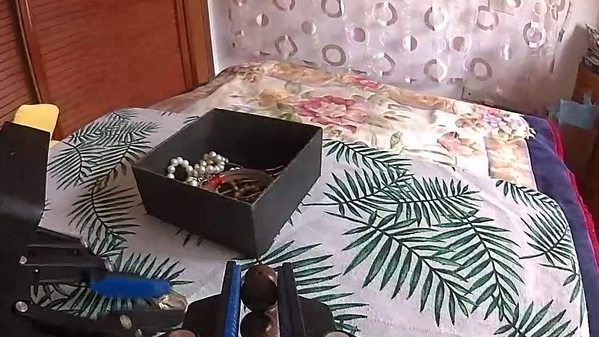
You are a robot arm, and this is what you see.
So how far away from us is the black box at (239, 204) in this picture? That's 23.4 cm.
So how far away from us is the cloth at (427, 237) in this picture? That's 26.4 cm.
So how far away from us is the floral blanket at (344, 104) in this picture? That's 120.6 cm.
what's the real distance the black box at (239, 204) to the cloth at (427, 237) Roughly 16.3 cm.
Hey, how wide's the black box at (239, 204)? It measures about 14.2 cm.
